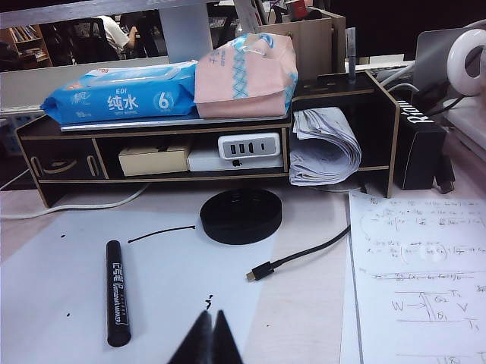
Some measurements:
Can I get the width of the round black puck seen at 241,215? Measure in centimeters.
9.9 cm
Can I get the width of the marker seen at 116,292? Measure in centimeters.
1.6 cm
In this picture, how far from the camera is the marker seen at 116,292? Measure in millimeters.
317 mm
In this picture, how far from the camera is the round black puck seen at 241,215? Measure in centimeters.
41.8 cm
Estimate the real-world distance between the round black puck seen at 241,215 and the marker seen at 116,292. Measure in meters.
0.162 m
